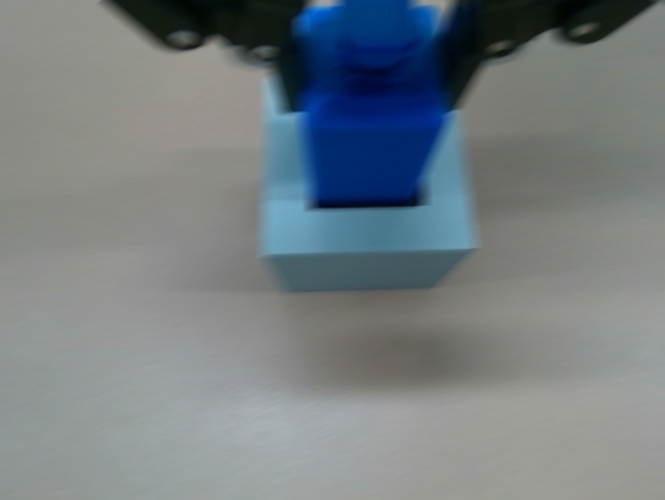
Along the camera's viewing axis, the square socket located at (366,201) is 0.193 meters out.
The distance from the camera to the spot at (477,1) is 0.097 meters.
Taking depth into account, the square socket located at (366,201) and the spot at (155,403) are 0.160 meters apart.
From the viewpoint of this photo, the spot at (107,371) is 0.245 meters away.
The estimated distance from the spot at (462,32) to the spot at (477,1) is 0.019 meters.
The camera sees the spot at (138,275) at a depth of 0.261 meters.
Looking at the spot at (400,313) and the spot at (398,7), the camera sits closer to the spot at (398,7).
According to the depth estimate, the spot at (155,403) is 0.240 meters from the camera.
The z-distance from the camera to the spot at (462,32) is 0.115 meters.
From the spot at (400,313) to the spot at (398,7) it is 0.166 meters.
